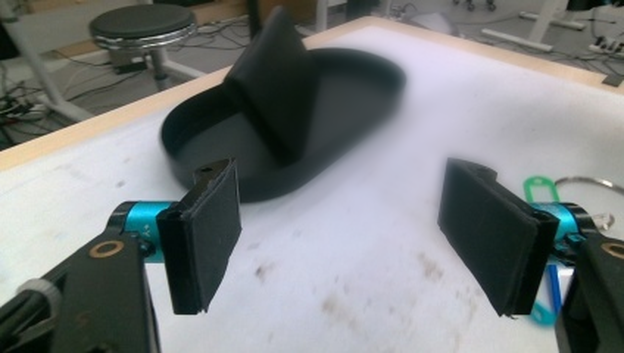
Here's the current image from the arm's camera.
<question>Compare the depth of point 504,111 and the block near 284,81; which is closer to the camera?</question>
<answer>block near 284,81</answer>
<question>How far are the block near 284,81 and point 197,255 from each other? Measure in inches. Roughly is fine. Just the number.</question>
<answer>10</answer>
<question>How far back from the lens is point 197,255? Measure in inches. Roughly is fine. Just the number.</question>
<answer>3</answer>
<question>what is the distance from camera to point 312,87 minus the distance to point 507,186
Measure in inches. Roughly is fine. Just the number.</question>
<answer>4</answer>
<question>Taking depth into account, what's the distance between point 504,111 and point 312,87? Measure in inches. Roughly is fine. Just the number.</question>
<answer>9</answer>
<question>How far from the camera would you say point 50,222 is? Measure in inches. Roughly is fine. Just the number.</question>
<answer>10</answer>
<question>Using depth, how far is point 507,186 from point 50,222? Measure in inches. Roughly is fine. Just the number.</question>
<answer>15</answer>
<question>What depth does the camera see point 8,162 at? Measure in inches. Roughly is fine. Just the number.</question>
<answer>12</answer>
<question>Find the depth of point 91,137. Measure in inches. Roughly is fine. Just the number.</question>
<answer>13</answer>
